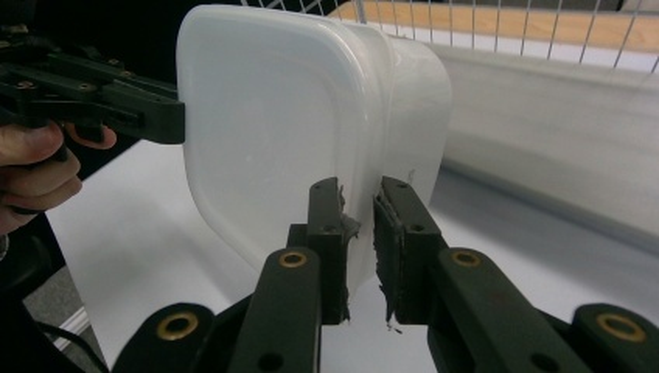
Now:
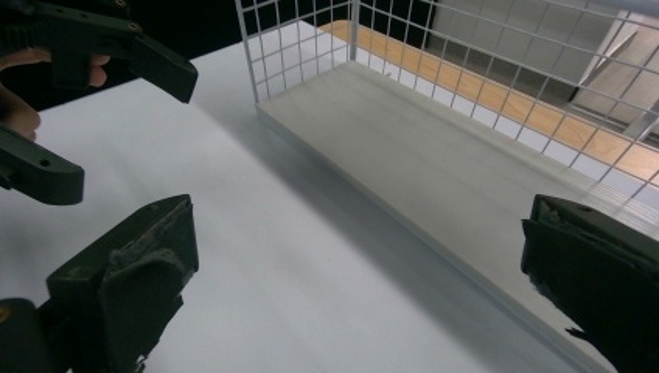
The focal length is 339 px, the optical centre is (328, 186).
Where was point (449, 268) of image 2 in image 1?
[507, 195]
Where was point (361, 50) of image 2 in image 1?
[371, 23]
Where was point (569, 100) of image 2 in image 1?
[617, 9]
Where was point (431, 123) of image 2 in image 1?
[456, 68]
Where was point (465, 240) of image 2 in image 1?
[516, 164]
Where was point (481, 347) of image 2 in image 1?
[556, 258]
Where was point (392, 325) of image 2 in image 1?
hidden
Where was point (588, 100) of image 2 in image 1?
[636, 1]
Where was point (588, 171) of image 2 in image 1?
[638, 66]
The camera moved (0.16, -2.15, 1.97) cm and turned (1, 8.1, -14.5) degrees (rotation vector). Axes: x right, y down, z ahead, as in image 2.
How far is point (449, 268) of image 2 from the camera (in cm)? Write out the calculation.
Same point in image 1: (507, 195)
Lens distortion: small
Without the rotation = (507, 195) rotated by (-1, -8.1, 14.5) degrees = (442, 236)
Parallax in y = 236 - 268 = -32 px
Pixels from centre = 236 - 186 = 50 px
Depth = (focal length · move down - pixels from centre · move ahead) / parallax = (339 · (-2.15) - 50 · 1.97) / (-32) = (-728.85 - 98.5) / (-32) = -827.35 / (-32) = 25.9 cm
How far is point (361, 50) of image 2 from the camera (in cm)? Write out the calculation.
Same point in image 1: (371, 23)
Lens distortion: small
Without the rotation = (371, 23) rotated by (-1, -8.1, 14.5) degrees = (361, 42)
Parallax in y = 42 - 50 = -8 px, too small to triangulate
Depth by eye ≈ 49.0 cm
